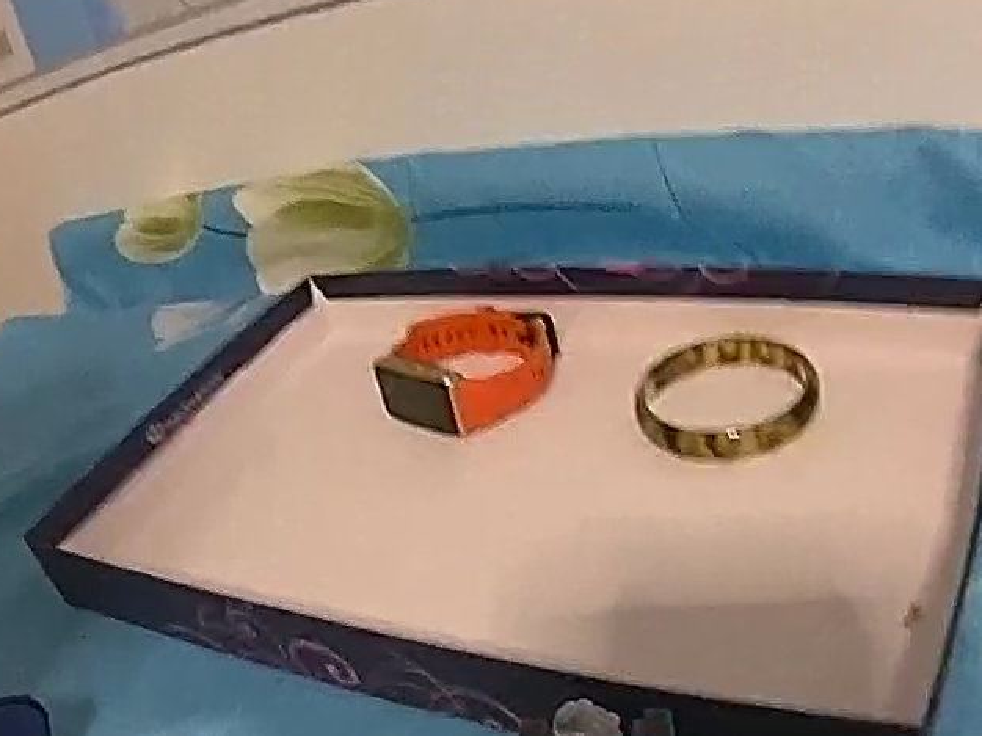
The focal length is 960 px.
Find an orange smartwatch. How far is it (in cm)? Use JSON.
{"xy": [419, 372], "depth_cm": 33.3}
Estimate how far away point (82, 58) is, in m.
0.52
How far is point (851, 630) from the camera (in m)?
0.24
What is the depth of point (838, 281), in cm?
31.9
